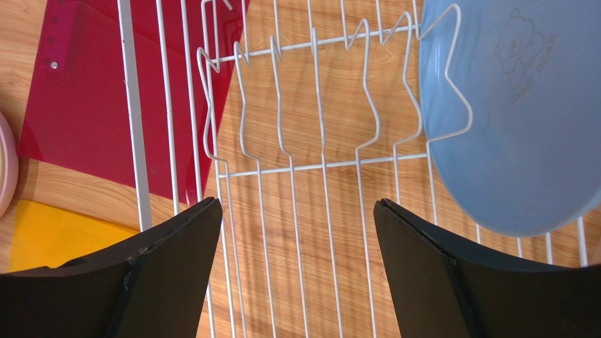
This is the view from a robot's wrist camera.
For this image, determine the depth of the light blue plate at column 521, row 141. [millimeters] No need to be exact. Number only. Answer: 168
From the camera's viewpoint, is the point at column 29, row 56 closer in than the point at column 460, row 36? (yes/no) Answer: No
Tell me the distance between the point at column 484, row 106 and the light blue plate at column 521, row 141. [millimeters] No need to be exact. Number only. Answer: 36
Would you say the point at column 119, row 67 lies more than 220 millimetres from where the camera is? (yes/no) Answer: Yes
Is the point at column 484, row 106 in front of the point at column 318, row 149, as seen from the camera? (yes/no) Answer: Yes
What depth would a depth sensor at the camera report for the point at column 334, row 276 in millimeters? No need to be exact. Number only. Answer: 291
